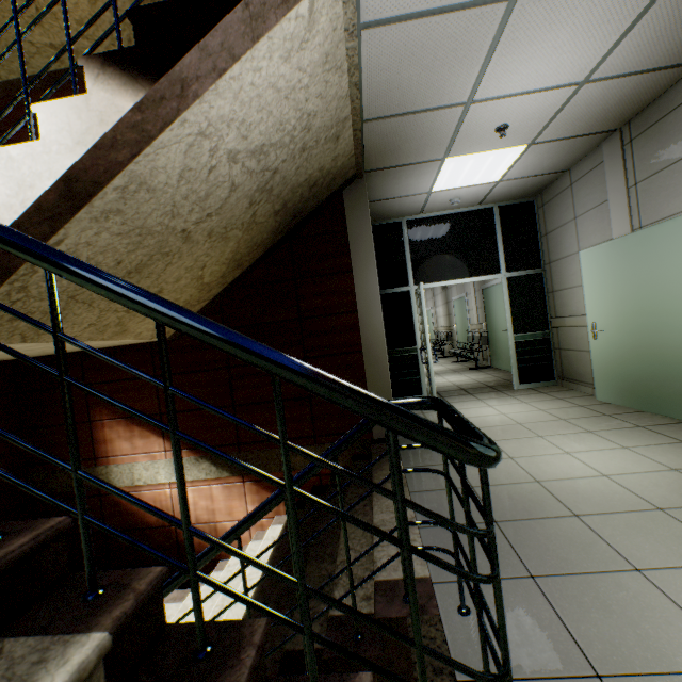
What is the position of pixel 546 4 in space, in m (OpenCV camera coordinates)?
(1.33, -2.19, 2.22)

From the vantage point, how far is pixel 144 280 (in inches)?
113

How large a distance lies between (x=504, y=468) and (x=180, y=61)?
3.53m

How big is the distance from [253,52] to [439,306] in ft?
45.3

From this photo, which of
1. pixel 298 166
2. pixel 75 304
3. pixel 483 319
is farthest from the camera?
pixel 483 319

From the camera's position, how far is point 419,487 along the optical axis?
282 centimetres

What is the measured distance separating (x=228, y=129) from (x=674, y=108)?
4.17 metres

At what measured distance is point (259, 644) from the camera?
3.02 ft

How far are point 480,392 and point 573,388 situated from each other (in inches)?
55.5

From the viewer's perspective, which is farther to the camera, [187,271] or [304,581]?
[187,271]

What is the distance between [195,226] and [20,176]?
1140mm

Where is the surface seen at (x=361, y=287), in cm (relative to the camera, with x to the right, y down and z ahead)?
(26, -66, 421)

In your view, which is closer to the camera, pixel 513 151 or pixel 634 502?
pixel 634 502

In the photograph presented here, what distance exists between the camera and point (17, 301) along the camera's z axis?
2.12 meters

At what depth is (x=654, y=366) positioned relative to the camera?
3.70 meters

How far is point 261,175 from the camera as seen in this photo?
278cm

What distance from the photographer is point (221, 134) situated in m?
2.13

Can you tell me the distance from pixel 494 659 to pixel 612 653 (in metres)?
0.62

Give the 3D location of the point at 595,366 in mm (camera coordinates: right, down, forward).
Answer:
(3406, 336, 4570)

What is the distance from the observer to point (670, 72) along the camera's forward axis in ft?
10.0

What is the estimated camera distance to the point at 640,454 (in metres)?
2.91

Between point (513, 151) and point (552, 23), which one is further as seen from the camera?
point (513, 151)

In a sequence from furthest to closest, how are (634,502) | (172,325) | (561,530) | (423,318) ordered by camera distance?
(423,318) > (634,502) > (561,530) > (172,325)
